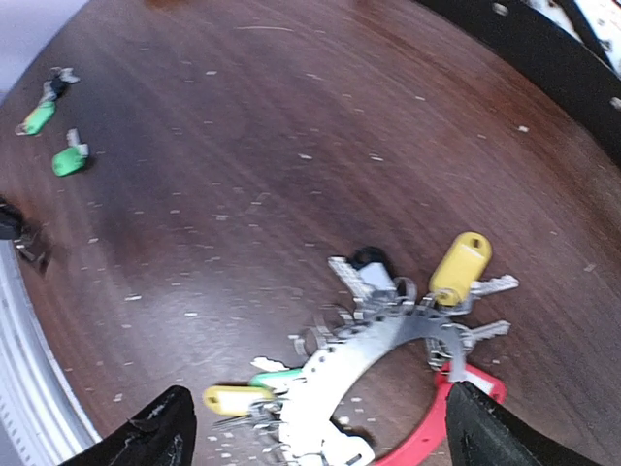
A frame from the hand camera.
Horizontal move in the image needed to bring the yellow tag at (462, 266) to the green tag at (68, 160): left.
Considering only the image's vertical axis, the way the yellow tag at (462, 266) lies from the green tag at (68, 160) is down.
